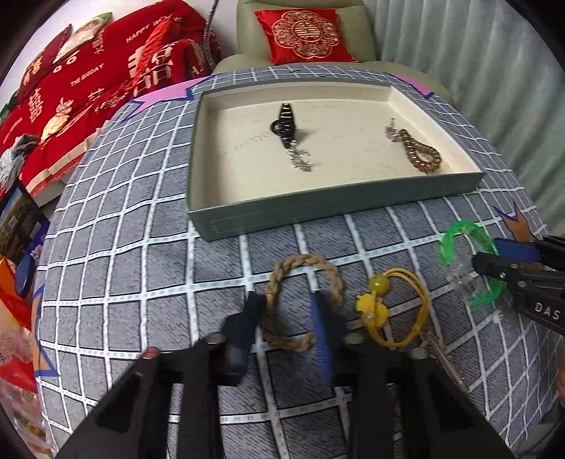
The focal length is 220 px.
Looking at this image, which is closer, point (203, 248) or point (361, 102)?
point (203, 248)

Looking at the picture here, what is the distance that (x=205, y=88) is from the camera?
310mm

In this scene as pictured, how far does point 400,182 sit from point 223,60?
0.842m

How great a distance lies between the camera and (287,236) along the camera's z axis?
15.1 centimetres

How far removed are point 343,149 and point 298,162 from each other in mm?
53

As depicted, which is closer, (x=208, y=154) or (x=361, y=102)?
(x=208, y=154)

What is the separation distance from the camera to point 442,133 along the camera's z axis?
7.90 inches

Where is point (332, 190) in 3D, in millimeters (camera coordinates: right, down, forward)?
(29, -32, 130)

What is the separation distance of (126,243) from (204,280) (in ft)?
0.279

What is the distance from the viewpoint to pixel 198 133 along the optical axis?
0.584ft

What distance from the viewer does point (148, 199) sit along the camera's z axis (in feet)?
0.557

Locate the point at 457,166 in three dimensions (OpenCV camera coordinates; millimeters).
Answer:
(212, -92, 193)

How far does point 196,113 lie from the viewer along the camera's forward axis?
185 millimetres

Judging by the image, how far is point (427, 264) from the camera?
13.9 cm

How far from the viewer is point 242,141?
0.668ft

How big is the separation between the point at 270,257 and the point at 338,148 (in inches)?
5.21

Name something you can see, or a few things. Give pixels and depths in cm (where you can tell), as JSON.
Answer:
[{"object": "black hair clip", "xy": [286, 120], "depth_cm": 18.4}, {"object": "brown coil band", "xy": [420, 155]}, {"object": "rope ring", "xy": [273, 282]}, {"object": "gray checked tabletop", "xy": [123, 247], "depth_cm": 14.6}]

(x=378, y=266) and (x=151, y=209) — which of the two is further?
(x=151, y=209)
